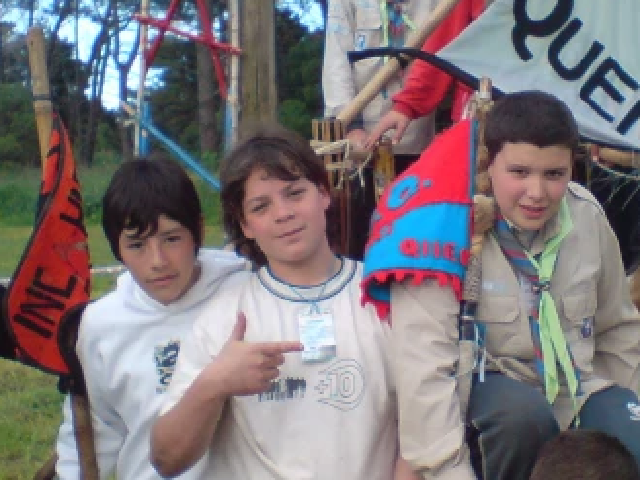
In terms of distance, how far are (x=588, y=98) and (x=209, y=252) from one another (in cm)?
131

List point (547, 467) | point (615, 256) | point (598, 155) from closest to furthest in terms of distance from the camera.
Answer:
point (547, 467) → point (615, 256) → point (598, 155)

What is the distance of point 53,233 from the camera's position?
4103 mm

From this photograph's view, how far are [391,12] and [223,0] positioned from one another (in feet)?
74.3

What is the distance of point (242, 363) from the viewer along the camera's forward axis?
2.96 m

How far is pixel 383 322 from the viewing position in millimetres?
3206

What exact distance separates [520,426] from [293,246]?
2.21 ft

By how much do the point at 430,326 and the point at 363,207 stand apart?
4.17 ft

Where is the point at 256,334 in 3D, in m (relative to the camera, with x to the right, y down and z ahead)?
(-0.15, 0.22, 3.20)

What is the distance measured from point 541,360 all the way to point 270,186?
2.54ft

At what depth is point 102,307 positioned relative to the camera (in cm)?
376

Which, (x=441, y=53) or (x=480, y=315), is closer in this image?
(x=480, y=315)

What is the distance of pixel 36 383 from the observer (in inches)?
381

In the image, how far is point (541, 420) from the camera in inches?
122

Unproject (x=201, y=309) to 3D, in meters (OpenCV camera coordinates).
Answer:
(-0.31, 0.18, 3.62)

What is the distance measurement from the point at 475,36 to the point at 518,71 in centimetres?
18

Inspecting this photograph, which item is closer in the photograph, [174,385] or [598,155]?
[174,385]

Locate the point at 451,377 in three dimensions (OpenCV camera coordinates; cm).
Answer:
(30, 31, 307)

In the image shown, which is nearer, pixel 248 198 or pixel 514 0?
pixel 248 198

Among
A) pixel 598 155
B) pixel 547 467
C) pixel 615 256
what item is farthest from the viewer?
pixel 598 155

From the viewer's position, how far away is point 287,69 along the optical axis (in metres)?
22.9

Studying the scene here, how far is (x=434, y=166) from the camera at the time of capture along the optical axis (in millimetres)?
3246

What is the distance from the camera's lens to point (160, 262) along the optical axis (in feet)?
11.8
